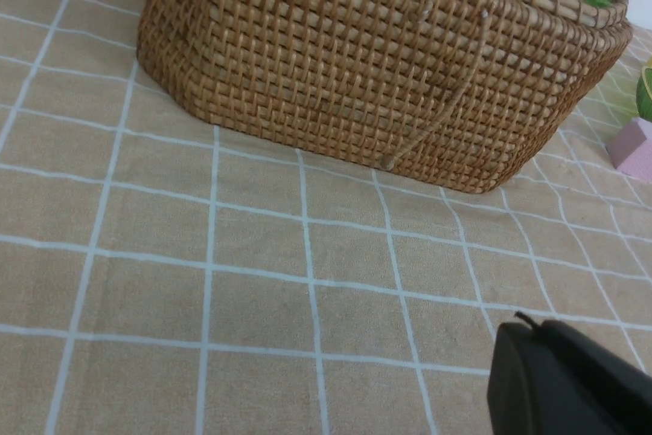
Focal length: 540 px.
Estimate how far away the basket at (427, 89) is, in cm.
30.4
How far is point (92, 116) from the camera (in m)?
0.287
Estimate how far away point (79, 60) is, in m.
0.314
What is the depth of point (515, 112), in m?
0.301
